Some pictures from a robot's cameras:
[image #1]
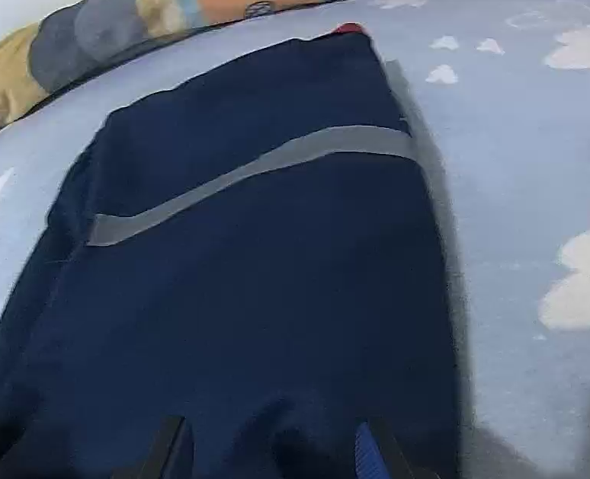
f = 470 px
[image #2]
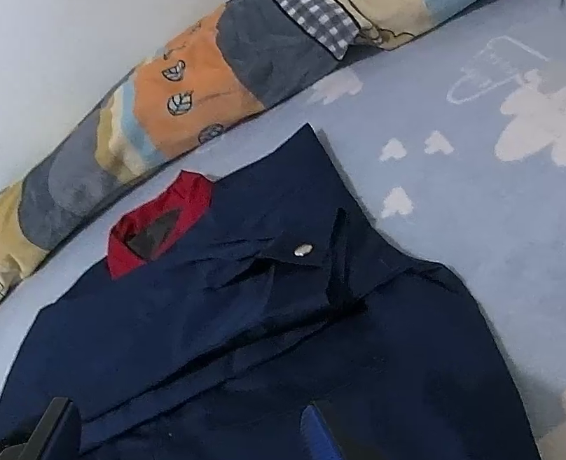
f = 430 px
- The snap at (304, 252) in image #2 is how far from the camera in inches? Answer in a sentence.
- The z-distance from the camera to the snap at (304, 252) in image #2 is 11.9 inches.
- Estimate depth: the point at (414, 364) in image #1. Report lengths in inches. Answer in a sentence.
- The camera sees the point at (414, 364) in image #1 at a depth of 6.8 inches.
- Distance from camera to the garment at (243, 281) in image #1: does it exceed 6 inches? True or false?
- True
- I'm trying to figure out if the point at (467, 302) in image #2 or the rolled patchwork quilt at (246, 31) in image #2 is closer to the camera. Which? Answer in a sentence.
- Comparing the point at (467, 302) in image #2 and the rolled patchwork quilt at (246, 31) in image #2, the smaller distance from the camera belongs to the point at (467, 302) in image #2.
